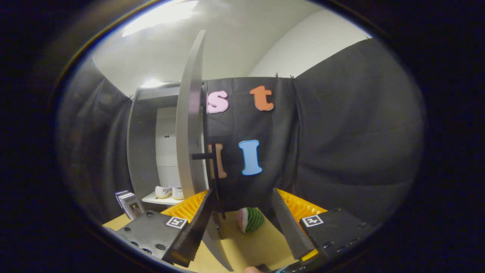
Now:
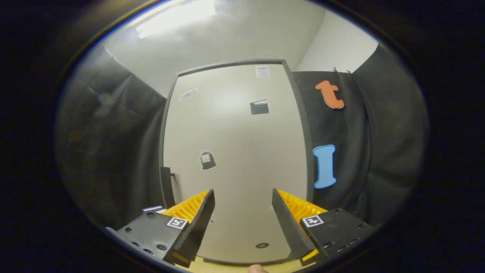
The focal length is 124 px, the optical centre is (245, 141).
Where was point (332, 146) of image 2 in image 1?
[256, 141]
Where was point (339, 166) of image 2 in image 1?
[264, 158]
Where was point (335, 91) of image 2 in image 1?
[267, 96]
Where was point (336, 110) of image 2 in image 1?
[264, 111]
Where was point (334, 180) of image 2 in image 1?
[260, 169]
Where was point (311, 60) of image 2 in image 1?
[263, 63]
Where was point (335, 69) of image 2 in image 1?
[276, 75]
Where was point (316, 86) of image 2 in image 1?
[250, 91]
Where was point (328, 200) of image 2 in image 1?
[258, 186]
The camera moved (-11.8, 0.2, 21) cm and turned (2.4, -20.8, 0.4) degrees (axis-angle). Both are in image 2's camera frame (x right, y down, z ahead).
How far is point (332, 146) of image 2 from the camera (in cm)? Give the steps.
Same point in image 1: (256, 141)
Lens distortion: too large to triangulate
Depth: about 61.4 cm
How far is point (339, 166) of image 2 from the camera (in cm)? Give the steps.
Same point in image 1: (264, 158)
Lens distortion: too large to triangulate
Depth: about 58.0 cm
